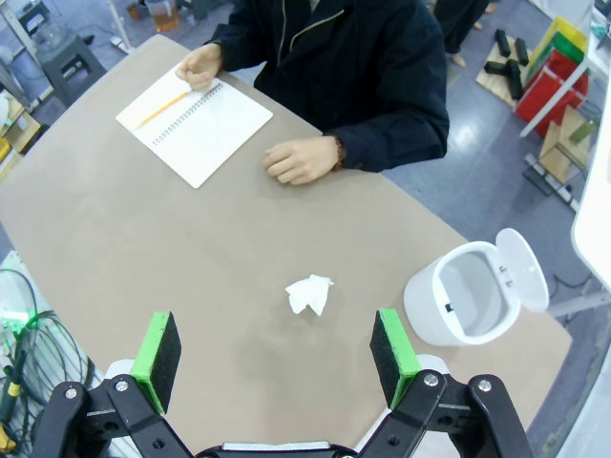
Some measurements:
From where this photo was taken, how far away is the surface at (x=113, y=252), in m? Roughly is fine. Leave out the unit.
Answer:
0.56
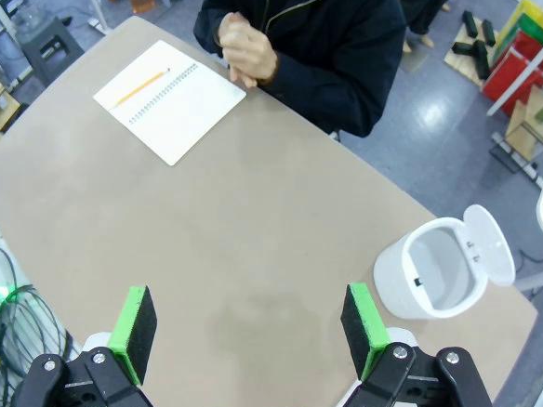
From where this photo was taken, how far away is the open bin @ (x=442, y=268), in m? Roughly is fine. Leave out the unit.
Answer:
0.53
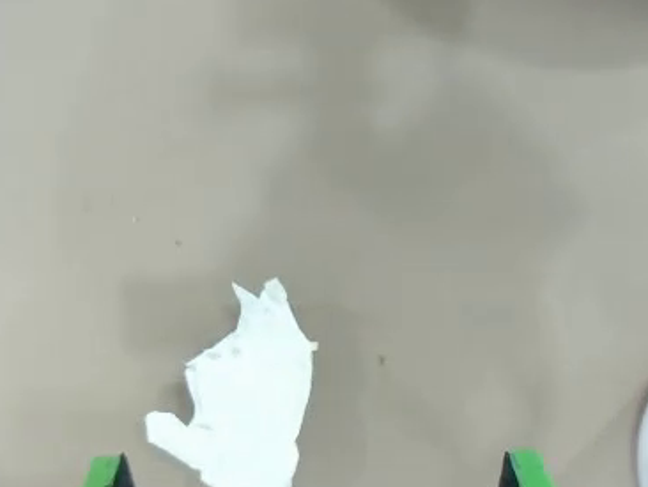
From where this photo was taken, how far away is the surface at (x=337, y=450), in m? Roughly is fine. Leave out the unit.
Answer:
0.25
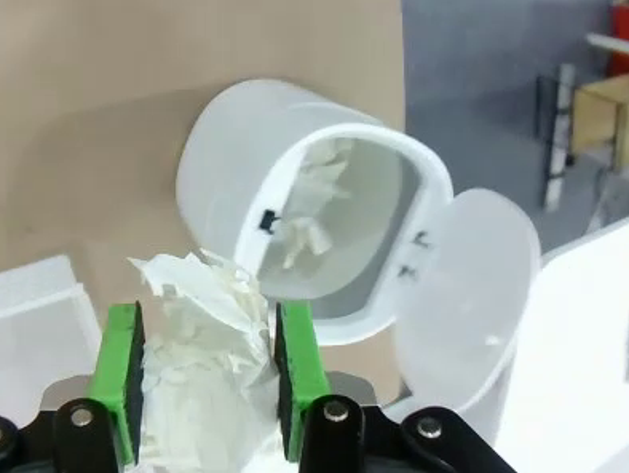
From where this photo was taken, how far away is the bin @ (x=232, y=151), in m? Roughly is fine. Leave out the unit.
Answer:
0.32
